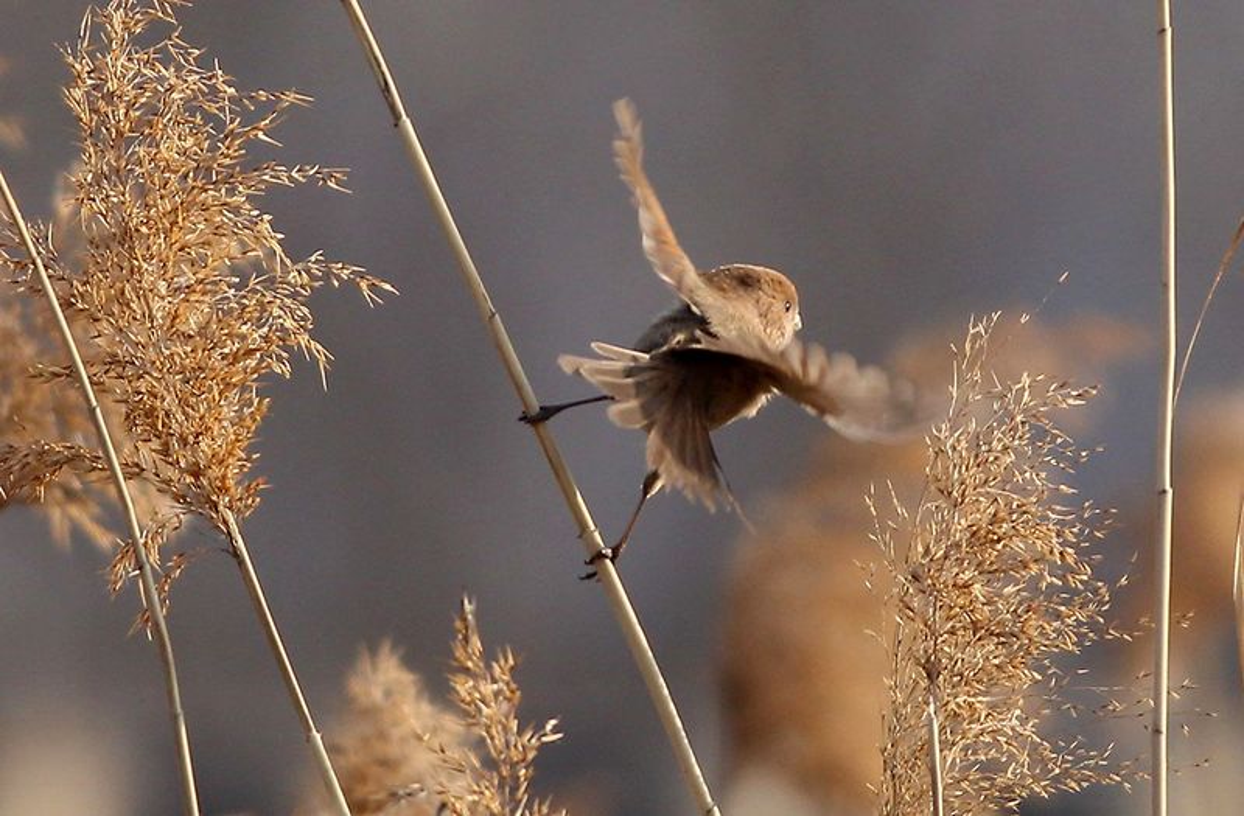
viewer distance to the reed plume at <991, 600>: 82.6 cm
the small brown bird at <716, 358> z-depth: 75.9 cm
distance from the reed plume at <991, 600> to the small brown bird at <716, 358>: 15.8 cm
